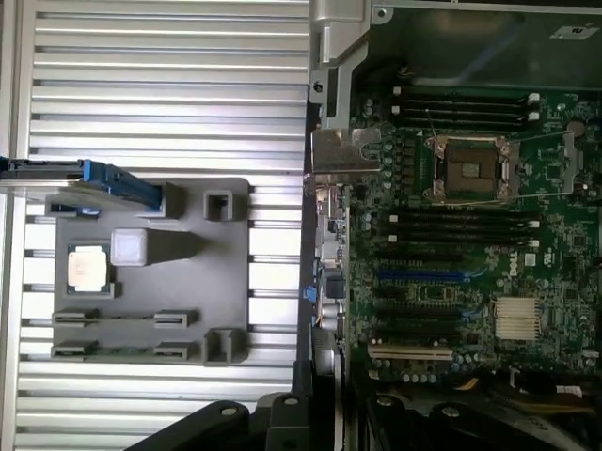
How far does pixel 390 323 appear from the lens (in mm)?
398

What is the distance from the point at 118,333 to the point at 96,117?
251mm

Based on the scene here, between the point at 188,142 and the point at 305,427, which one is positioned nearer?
the point at 305,427

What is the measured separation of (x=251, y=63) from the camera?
432 mm

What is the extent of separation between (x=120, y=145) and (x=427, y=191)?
1.160 feet

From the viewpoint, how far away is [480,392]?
0.359 meters

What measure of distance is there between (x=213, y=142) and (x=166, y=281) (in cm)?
16.8

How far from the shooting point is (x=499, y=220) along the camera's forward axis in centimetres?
40.0

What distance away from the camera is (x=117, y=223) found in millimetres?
420

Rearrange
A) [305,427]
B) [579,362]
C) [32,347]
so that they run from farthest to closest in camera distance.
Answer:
1. [32,347]
2. [579,362]
3. [305,427]

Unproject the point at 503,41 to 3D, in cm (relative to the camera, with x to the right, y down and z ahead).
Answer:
(17.6, -16.3, 31.7)

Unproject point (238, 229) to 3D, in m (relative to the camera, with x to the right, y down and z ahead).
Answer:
(-0.070, 0.000, 0.421)

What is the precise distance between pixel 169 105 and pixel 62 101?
0.128 m

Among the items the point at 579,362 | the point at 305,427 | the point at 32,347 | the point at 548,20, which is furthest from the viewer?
the point at 32,347

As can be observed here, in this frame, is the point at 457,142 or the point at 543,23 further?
the point at 457,142

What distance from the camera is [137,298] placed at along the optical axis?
1.365ft

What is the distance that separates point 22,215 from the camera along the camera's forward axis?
42.7 cm

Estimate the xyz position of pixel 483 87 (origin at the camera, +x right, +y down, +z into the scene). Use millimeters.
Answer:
(203, -157, 404)

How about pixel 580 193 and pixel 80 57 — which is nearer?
pixel 580 193

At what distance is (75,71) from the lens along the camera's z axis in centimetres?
43.2

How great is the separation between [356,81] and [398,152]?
0.288ft

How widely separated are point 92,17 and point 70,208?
0.764 ft

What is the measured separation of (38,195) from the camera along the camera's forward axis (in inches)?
12.79
